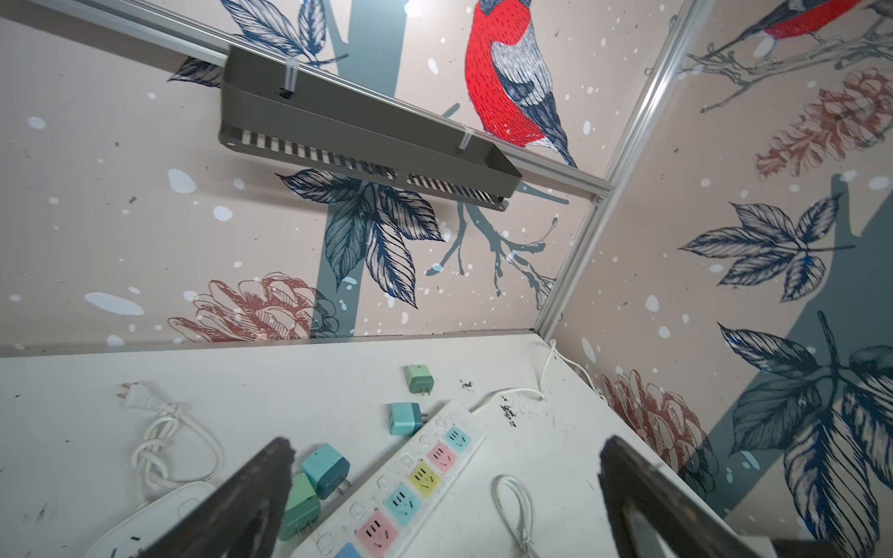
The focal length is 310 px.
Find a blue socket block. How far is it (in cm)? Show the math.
Position in the image: (327, 468)
Edges: (310, 456), (339, 484)
Size in pixels = sqrt((339 - 310)^2 + (484 - 456)^2) = 40 px
Actual size ≈ 4.8 cm
Depth = focal length * actual size / size in pixels = 310 * 4.8 / 40 = 37.2 cm
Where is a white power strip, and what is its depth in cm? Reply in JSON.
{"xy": [373, 528], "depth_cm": 33.9}
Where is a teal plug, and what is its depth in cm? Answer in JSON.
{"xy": [420, 378], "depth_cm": 56.5}
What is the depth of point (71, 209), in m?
0.405
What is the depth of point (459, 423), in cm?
49.9
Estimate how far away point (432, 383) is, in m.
0.573
